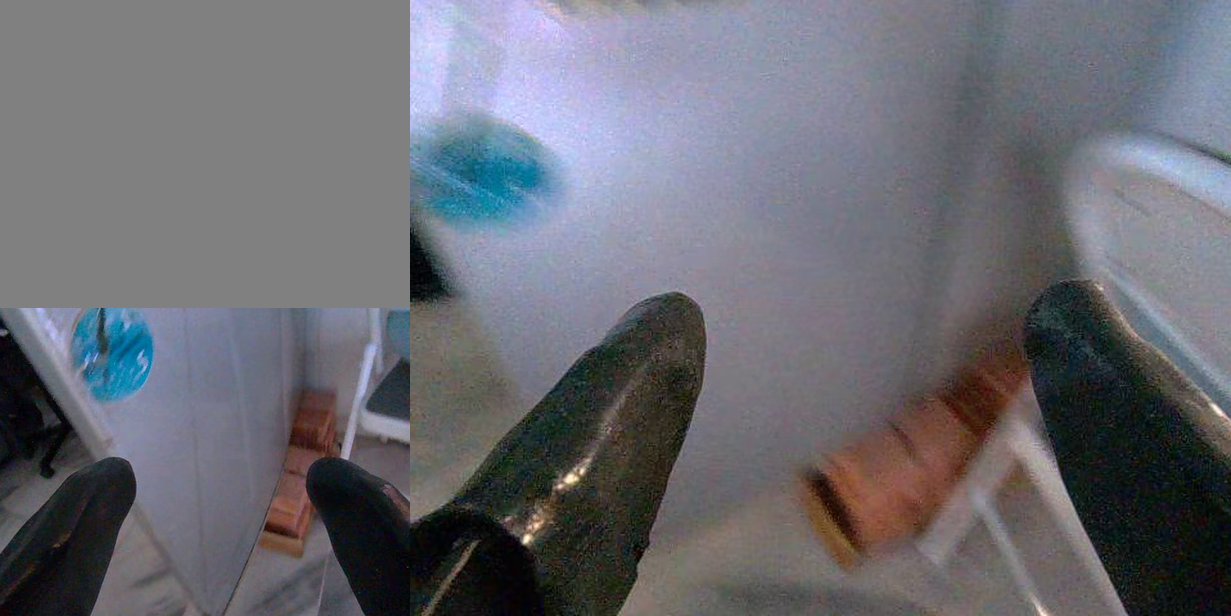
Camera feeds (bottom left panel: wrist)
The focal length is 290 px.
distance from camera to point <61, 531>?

The depth is 62mm.

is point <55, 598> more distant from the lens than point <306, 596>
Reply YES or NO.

NO

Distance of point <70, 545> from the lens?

I'd estimate 63mm.

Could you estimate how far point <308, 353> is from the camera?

Its depth is about 903mm.

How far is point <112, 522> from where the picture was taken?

About 87mm from the camera.

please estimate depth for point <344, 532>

82mm from the camera.

